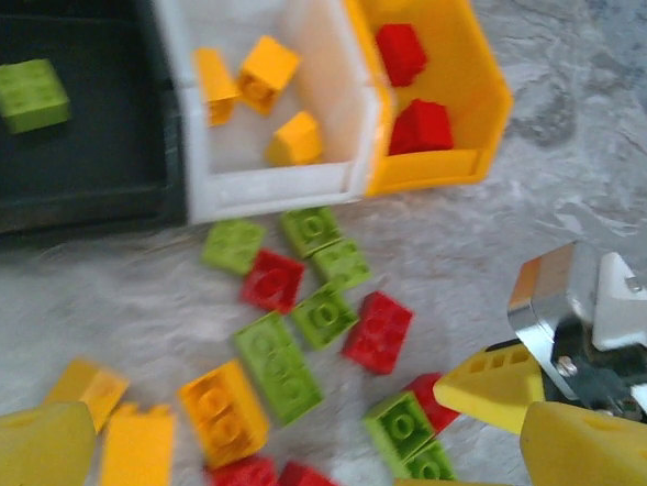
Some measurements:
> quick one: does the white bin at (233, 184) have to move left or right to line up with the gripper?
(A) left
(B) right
(B)
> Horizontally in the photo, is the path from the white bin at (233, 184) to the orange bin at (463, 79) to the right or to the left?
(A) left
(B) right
(B)
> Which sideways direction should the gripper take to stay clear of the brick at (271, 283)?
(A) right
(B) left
(A)
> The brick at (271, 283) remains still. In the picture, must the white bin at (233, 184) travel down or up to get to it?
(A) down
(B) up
(A)
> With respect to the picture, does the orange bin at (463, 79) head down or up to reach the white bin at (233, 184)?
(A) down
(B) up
(A)
